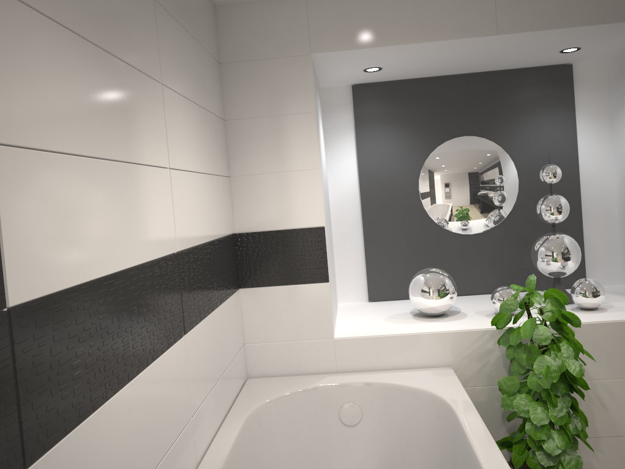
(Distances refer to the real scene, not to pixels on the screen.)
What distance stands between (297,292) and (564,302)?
1227 mm

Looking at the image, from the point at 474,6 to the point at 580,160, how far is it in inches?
54.2

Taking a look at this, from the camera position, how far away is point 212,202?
2316mm

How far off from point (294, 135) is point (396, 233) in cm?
113

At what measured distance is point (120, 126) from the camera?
1427 mm

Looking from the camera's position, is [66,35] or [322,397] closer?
[66,35]

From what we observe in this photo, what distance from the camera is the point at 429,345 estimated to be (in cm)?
268

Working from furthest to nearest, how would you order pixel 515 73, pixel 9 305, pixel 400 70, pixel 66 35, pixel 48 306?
pixel 515 73 > pixel 400 70 > pixel 66 35 > pixel 48 306 > pixel 9 305

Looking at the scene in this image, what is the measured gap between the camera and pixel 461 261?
344 cm

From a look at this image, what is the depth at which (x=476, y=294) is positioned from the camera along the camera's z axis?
11.4 ft

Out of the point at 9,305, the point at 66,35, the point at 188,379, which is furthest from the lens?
the point at 188,379

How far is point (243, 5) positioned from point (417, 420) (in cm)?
211

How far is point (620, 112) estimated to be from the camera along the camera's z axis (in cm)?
323

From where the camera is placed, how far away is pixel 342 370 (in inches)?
107

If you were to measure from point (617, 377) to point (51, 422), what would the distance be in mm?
2539

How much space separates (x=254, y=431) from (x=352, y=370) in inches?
24.4

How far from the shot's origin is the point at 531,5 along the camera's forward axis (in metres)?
2.52

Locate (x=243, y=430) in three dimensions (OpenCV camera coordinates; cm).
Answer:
(-27, 78, 219)

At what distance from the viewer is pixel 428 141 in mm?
3403

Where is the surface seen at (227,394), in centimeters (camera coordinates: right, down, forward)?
(-36, 68, 233)

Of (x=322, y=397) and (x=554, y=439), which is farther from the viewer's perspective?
(x=322, y=397)

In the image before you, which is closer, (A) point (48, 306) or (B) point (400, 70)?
(A) point (48, 306)

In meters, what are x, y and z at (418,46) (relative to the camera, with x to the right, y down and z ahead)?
(0.52, -0.92, 2.63)
